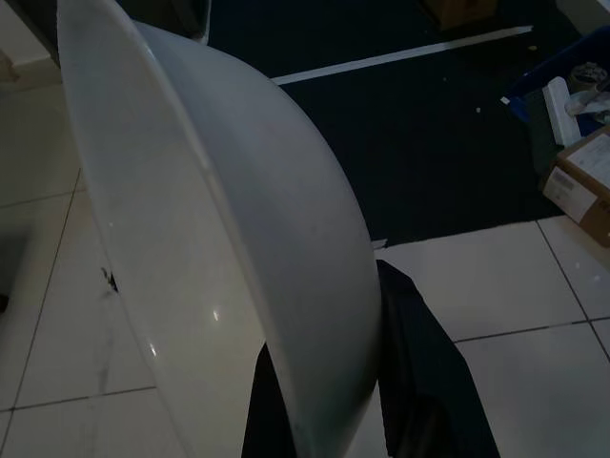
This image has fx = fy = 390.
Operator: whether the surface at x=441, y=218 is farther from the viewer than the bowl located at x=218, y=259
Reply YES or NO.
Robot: YES
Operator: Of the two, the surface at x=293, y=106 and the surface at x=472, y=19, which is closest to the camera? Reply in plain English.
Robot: The surface at x=293, y=106 sits closer.
